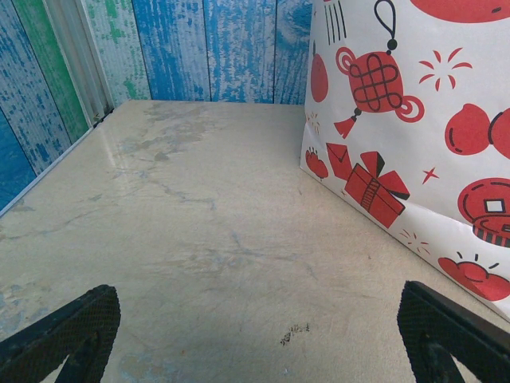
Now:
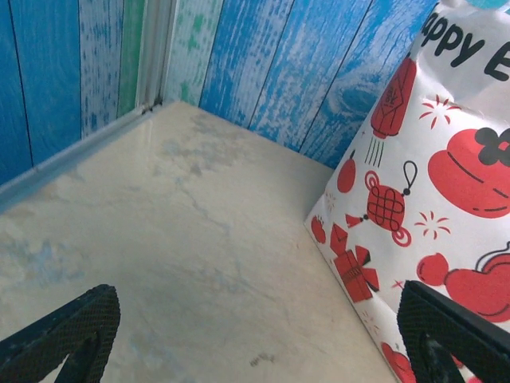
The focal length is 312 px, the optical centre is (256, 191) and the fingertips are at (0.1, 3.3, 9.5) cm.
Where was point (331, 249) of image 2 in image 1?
[337, 177]
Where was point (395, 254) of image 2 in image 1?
[411, 137]
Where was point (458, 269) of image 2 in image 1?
[502, 112]
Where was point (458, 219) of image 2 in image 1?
[476, 40]
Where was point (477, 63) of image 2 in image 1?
out of view
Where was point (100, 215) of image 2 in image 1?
[57, 238]
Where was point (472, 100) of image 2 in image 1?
out of view
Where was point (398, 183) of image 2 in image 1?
[376, 40]
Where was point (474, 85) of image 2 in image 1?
out of view
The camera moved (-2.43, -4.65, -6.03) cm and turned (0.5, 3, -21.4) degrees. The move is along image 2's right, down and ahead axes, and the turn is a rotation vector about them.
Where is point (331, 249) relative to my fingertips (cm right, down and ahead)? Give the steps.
Same point in image 1: (337, 177)
Lens distortion: small
Corrected for the turn = (337, 177) rotated by (-0.5, -3, 21.4) degrees = (319, 207)
Disparity in y = 207 − 249 = -42 px
Pixels from centre = 207 − 191 = 16 px
Depth = (focal length × move down − pixels from centre × move ahead) / disparity = (312 × (-4.65) − 16 × (-6.03)) / (-42) = (-1450.8 − (-96.48)) / (-42) = -1354.32 / (-42) = 32.2 cm
Right of the camera = (x − centre x) × depth / focal length = (331 − 256) × 32.2 / 312 = 7.7 cm
Down from the camera = (y − centre y) × depth / focal length = (249 − 191) × 32.2 / 312 = 6.0 cm
From the fingertips = (right, down, depth) − fingertips = (7.7, 6.0, 32.2) − (0.1, 3.3, 9.5) = (7.6, 2.7, 22.7) cm
If I closed now, would that point be between the fingertips? no
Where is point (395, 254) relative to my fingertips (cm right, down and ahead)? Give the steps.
Same point in image 1: (411, 137)
Lens distortion: small
Corrected for the turn = (411, 137) rotated by (-0.5, -3, 21.4) degrees = (400, 197)
Disparity in y = 197 − 254 = -57 px
Pixels from centre = 197 − 191 = 6 px
Depth = (focal length × move down − pixels from centre × move ahead) / disparity = (312 × (-4.65) − 6 × (-6.03)) / (-57) = (-1450.8 − (-36.18)) / (-57) = -1414.62 / (-57) = 24.8 cm
Right of the camera = (x − centre x) × depth / focal length = (395 − 256) × 24.8 / 312 = 11.0 cm
Down from the camera = (y − centre y) × depth / focal length = (254 − 191) × 24.8 / 312 = 5.0 cm
From the fingertips = (right, down, depth) − fingertips = (11.0, 5.0, 24.8) − (0.1, 3.3, 9.5) = (10.9, 1.7, 15.3) cm
If I closed now, would that point be between the fingertips? no
